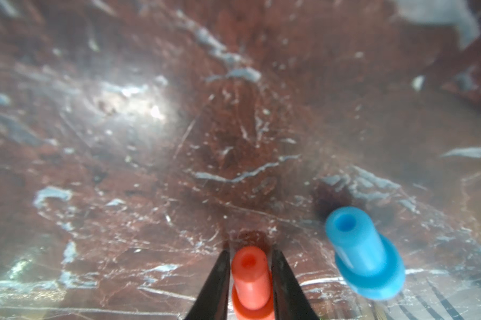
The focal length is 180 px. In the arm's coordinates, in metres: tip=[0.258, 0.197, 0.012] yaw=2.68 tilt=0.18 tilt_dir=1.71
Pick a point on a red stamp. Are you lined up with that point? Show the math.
Red stamp: pixel (249, 277)
Going straight down, the gripper lands at: (251, 259)
Gap right in the picture ~ -0.002 m
Gap up in the picture ~ 0.006 m, after correcting for the viewing angle (in raw pixels, the point is below the landing spot)
Picture right, in the arm's axes = (cos(yaw), sin(yaw)) = (cos(2.68), sin(2.68)) = (-0.895, 0.445)
Picture up, in the arm's axes = (-sin(yaw), cos(yaw)) = (-0.445, -0.895)
Move = gap right * picture right + gap up * picture up = -0.002 * (-0.895, 0.445) + 0.006 * (-0.445, -0.895) = (-0.001, -0.006) m
Target = tip + move = (0.258, 0.197) + (-0.001, -0.006) = (0.257, 0.191) m
Distance to move = sqrt((-0.001)**2 + (-0.006)**2) = 0.006 m
Lined up (within 0.02 m)? 0.006 < 0.02, so yes
